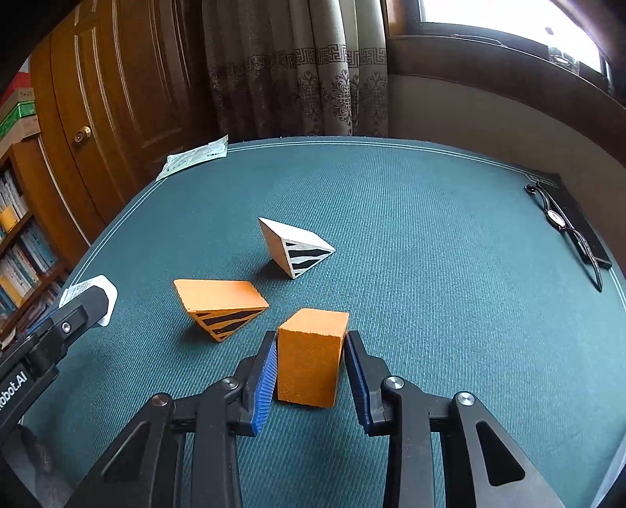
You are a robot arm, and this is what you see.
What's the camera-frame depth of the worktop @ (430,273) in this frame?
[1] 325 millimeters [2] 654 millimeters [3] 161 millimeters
3
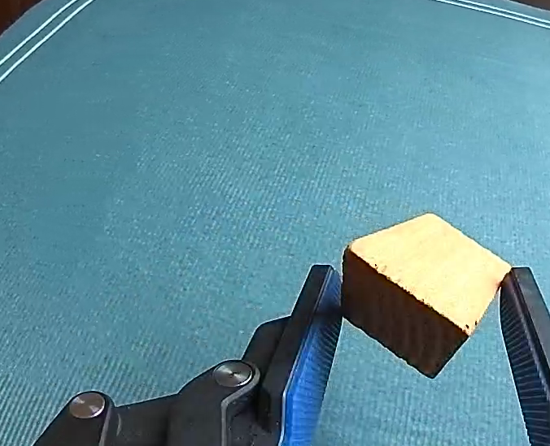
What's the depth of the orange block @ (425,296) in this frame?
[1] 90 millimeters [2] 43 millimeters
1
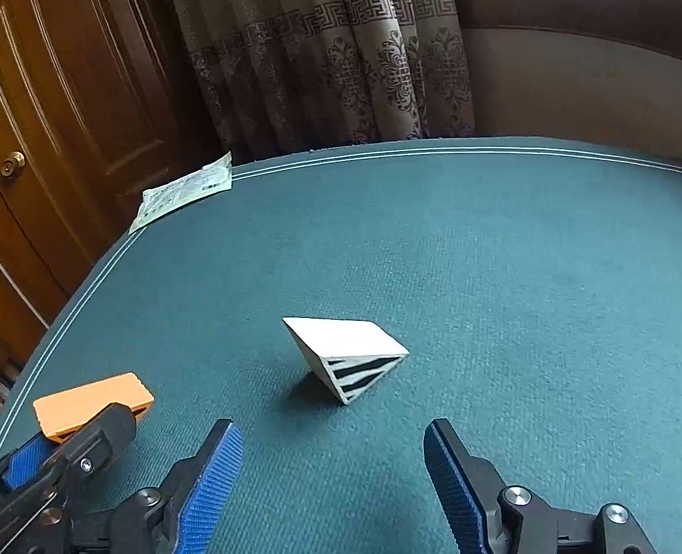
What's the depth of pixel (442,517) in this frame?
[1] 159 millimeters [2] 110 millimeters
2
